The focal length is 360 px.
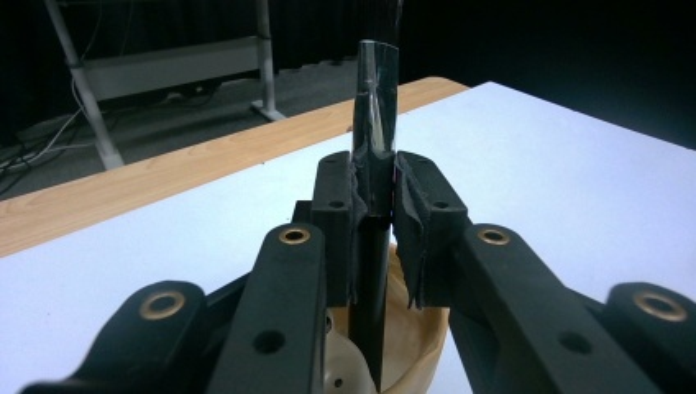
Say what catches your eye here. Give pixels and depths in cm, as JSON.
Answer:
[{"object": "dark pen", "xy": [376, 148], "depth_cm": 8.7}]

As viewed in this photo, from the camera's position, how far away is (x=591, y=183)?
339 mm

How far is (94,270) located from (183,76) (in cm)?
148.8

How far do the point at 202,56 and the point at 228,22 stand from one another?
12.53 inches

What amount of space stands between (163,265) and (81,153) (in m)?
1.608

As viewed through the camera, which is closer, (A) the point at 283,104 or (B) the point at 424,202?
(B) the point at 424,202

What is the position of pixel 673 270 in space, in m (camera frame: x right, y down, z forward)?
(0.234, 0.052, 0.255)

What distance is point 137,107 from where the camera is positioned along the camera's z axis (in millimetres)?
1753

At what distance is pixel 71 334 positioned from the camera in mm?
184

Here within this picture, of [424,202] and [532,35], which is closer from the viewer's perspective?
[424,202]

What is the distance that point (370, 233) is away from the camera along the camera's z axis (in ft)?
0.315

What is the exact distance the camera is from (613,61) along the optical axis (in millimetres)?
678

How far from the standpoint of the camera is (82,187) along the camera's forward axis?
303mm

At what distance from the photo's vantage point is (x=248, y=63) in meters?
1.652

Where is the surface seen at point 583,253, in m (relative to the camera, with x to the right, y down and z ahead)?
(0.174, 0.042, 0.261)

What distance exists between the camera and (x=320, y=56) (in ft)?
7.892

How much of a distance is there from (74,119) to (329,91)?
1.278 m

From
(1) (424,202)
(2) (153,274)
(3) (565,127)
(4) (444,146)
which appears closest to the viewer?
(1) (424,202)
